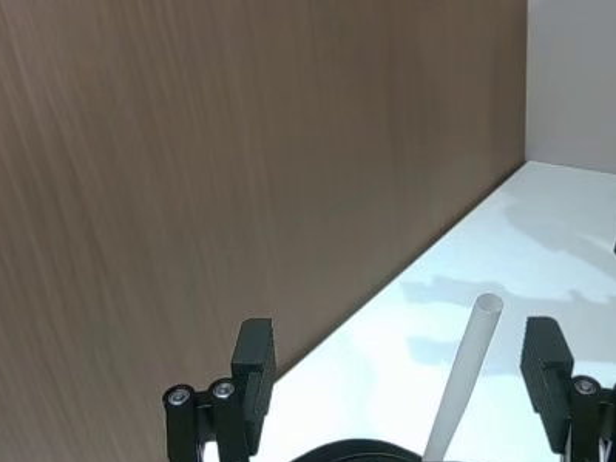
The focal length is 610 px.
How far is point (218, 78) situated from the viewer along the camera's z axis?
36.3 cm

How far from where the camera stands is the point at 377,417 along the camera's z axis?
39.9 cm

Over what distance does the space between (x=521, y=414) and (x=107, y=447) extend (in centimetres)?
25.6

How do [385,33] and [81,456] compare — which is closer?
[81,456]

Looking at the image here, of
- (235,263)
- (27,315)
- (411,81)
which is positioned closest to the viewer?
(27,315)

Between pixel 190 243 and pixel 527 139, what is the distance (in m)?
0.51

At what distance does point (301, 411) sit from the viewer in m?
0.41

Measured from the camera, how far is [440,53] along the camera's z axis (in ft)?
1.77

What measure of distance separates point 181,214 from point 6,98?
0.12 meters

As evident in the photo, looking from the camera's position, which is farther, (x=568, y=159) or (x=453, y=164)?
(x=568, y=159)

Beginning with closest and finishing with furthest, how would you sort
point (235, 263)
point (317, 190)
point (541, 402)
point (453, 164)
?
point (541, 402), point (235, 263), point (317, 190), point (453, 164)

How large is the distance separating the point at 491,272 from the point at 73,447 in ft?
1.21

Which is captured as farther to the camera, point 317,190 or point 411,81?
point 411,81

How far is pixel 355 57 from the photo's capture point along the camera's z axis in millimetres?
453

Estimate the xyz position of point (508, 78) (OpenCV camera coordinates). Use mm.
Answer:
(227, -173, 662)

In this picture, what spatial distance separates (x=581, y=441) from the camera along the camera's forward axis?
0.13 metres

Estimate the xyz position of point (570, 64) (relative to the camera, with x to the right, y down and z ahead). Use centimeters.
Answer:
(29.9, -19.0, 65.7)

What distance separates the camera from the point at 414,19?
19.65 inches

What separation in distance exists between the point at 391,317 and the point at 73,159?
0.953 ft

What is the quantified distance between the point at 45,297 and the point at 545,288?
0.40m

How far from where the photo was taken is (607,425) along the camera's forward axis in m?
0.14

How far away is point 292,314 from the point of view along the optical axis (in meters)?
0.47

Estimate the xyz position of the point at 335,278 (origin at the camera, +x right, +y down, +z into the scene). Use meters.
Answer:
(0.024, 0.039, 0.503)
